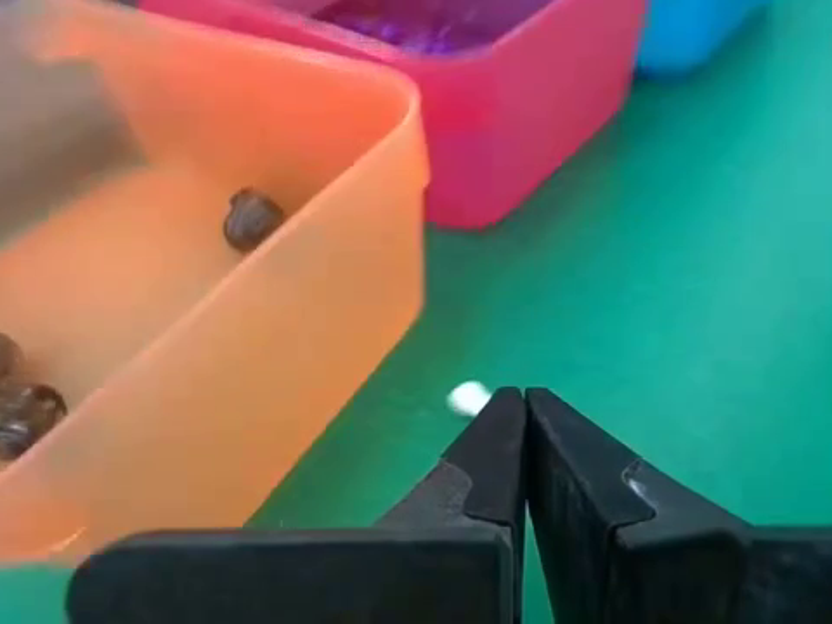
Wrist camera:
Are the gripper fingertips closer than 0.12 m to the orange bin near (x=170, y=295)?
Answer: no
